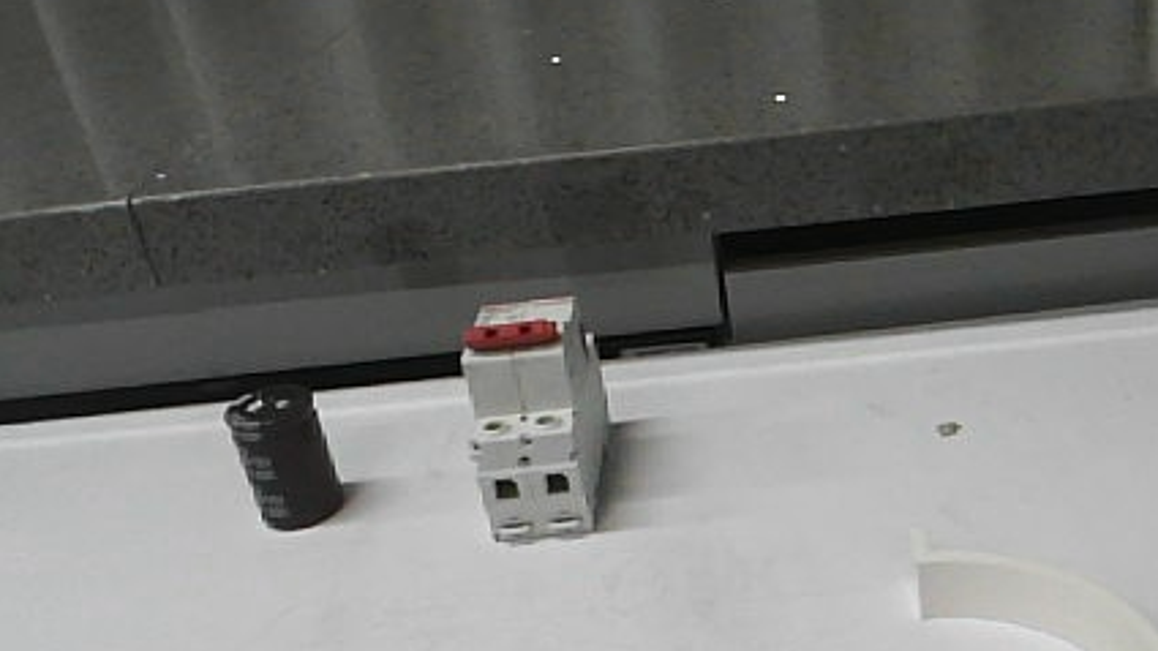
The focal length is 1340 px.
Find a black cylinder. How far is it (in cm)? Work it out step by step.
Location: (273, 423)
Edge pixels: (262, 391), (312, 524)
Span in the image = √((312 − 262)² + (524 − 391)²) = 142 px
Physical span ≈ 5.2 cm
Depth = focal length × physical span / span in the image = 1340 × 5.2 / 142 = 49.1 cm
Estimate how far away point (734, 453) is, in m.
0.510
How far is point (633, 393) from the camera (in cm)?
56.4
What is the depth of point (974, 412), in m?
0.516
